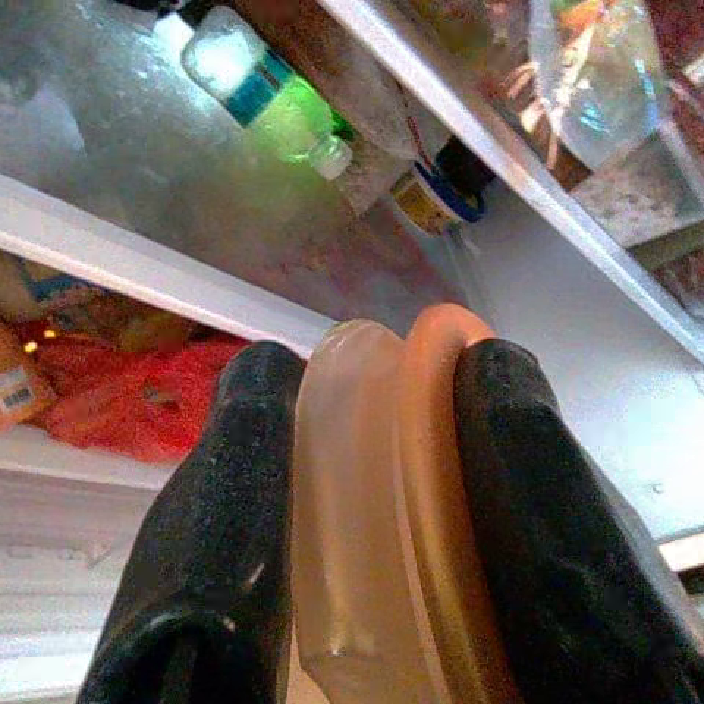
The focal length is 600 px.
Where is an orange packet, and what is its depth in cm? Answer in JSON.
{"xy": [5, 387], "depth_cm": 39.8}
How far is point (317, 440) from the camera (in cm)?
8.1
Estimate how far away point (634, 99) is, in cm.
21.6
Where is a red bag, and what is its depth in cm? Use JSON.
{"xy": [138, 407], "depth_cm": 44.8}
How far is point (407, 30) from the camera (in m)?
0.19
